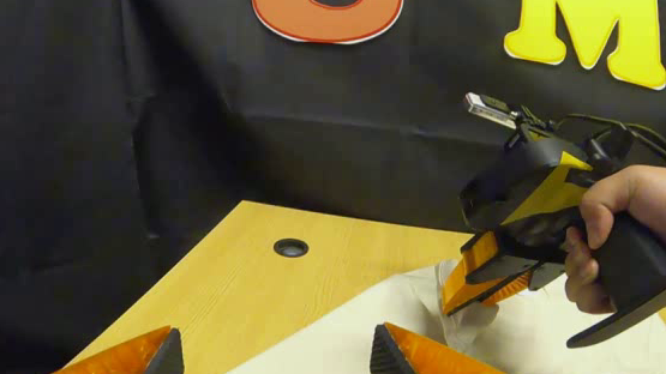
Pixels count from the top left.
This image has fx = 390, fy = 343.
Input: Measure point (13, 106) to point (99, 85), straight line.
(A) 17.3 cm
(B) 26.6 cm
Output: A
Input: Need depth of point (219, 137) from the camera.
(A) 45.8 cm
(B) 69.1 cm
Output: B
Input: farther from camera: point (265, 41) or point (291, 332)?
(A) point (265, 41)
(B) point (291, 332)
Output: A
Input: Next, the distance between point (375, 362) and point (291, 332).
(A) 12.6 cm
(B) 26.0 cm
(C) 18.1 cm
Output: B
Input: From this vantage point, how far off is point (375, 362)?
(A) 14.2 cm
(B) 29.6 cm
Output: A
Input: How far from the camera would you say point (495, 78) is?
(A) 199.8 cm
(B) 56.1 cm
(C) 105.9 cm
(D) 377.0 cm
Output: B
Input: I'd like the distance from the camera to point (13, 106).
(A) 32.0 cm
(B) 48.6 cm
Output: B
